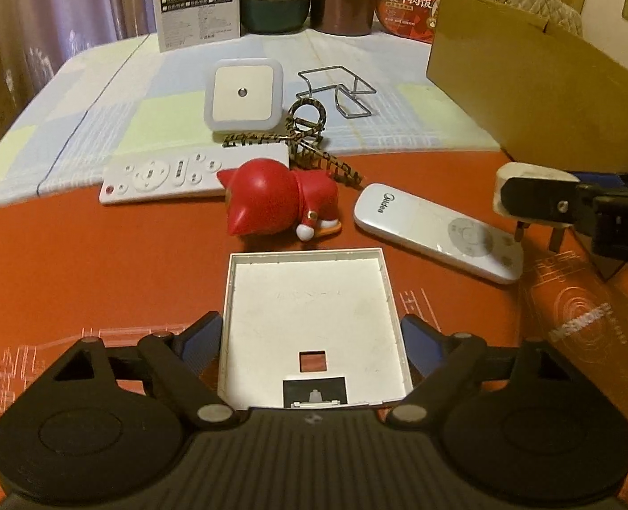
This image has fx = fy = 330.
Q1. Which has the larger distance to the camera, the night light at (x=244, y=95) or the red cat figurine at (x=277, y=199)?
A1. the night light

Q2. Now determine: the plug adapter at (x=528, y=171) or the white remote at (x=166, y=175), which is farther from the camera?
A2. the white remote

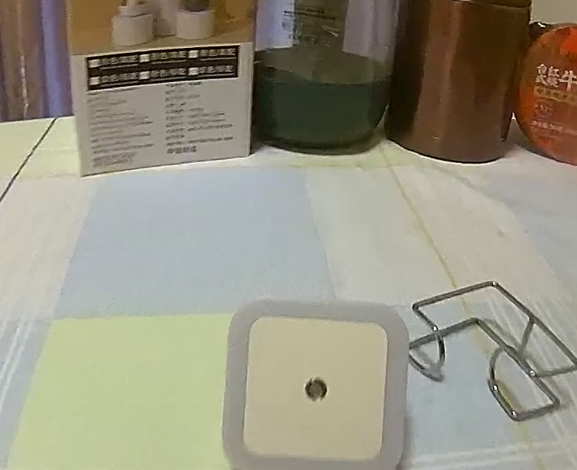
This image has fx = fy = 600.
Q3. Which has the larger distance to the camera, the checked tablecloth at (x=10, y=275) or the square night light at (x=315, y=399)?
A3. the checked tablecloth

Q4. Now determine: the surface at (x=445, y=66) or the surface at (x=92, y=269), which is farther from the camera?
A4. the surface at (x=445, y=66)

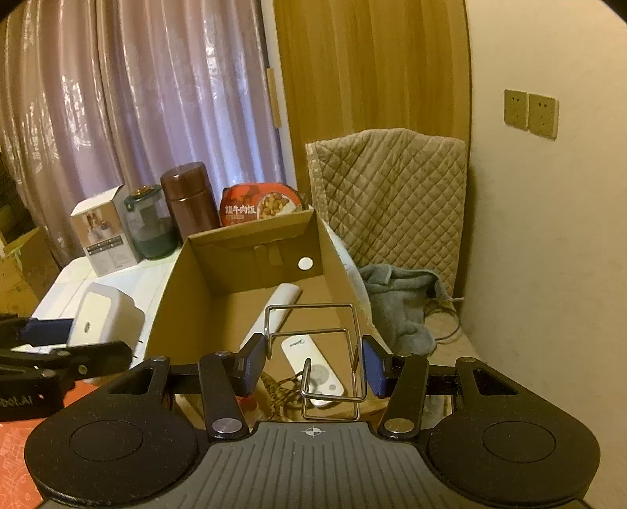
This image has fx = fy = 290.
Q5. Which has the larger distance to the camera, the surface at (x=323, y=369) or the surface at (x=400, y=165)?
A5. the surface at (x=400, y=165)

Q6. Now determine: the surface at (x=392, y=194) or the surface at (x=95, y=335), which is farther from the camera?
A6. the surface at (x=392, y=194)

